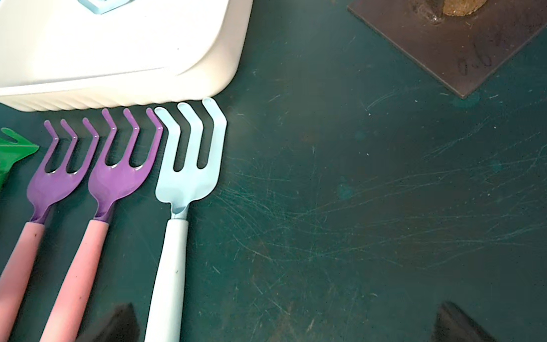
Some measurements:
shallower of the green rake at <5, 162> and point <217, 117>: point <217, 117>
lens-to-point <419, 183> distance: 25.6 centimetres
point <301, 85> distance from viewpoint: 32.1 centimetres
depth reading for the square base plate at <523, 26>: 26.7 centimetres
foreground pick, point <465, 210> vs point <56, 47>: point <465, 210>
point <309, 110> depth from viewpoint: 30.9 centimetres
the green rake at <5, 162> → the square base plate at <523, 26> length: 56.6 centimetres
